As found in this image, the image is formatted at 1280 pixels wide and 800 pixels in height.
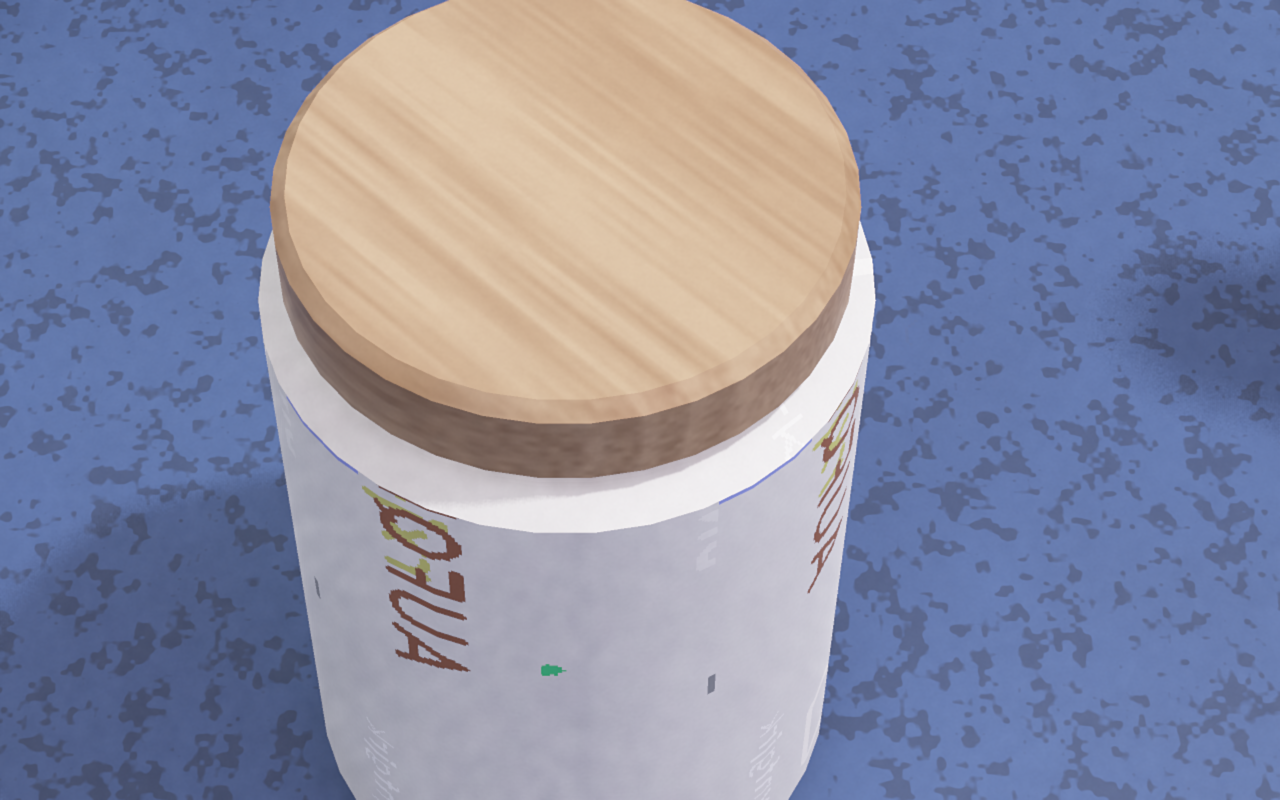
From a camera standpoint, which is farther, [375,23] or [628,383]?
[375,23]

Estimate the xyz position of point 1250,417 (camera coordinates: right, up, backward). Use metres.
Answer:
(0.108, -0.003, -0.470)

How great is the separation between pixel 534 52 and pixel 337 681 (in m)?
0.100

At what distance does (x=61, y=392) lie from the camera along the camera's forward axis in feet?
1.542

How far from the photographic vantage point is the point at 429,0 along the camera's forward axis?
531mm

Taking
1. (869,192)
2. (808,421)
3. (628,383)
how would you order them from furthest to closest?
1. (869,192)
2. (808,421)
3. (628,383)

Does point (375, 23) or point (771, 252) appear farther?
point (375, 23)

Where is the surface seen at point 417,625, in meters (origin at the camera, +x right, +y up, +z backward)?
(-0.029, -0.030, -0.350)

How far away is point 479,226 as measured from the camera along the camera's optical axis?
328 millimetres

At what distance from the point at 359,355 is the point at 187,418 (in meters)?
0.157

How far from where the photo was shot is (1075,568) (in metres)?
0.450

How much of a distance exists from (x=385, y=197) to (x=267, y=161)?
7.04 inches

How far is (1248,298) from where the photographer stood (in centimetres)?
48.6

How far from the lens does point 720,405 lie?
31.8 centimetres

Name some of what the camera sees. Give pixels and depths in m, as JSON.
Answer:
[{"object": "jar", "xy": [568, 400], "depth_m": 0.312}]

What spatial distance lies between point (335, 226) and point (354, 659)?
74 millimetres

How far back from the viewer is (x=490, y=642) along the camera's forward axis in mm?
346

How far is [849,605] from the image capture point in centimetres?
44.5
